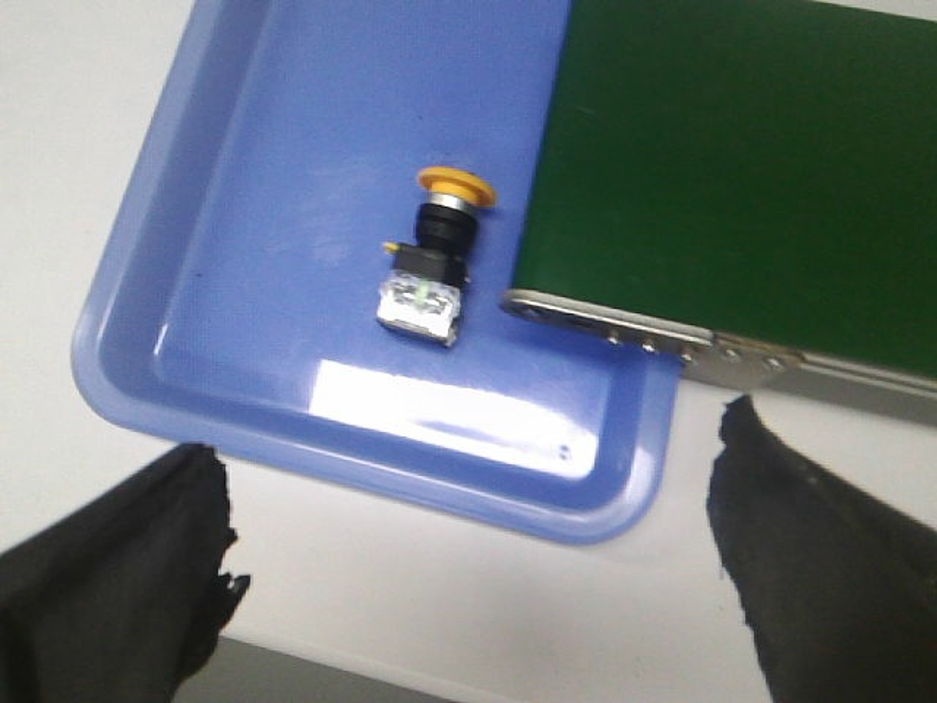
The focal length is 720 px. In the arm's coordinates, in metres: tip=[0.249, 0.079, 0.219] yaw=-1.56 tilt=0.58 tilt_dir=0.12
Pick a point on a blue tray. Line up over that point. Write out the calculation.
Blue tray: pixel (229, 333)
Spot straight below the gripper: (484, 500)
Gap right in the picture ~ -0.125 m
Gap up in the picture ~ 0.074 m
Picture right, in the arm's axes = (cos(yaw), sin(yaw)) = (cos(-1.56), sin(-1.56)) = (0.011, -1.000)
Picture up, in the arm's axes = (-sin(yaw), cos(yaw)) = (1.000, 0.011)
Move = gap right * picture right + gap up * picture up = -0.125 * (0.011, -1.000) + 0.074 * (1.000, 0.011) = (0.073, 0.126) m
Target = tip + move = (0.249, 0.079) + (0.073, 0.126) = (0.322, 0.205) m
Length of the move = sqrt(0.073**2 + 0.126**2) = 0.146 m
Already lined up (within 0.02 m)? 0.146 >= 0.02, so no
